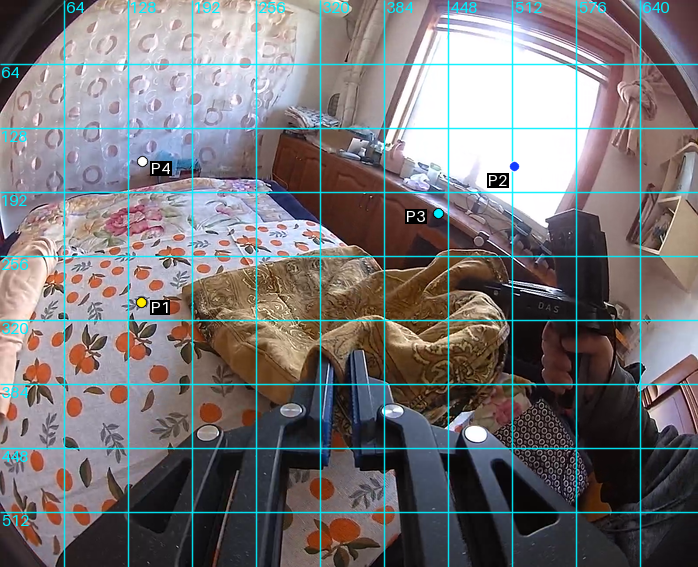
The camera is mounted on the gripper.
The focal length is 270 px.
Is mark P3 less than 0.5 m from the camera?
No
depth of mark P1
0.25 m
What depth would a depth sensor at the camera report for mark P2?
1.27 m
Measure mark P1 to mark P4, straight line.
1.80 m
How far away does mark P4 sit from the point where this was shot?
1.30 m
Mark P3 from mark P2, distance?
0.68 m
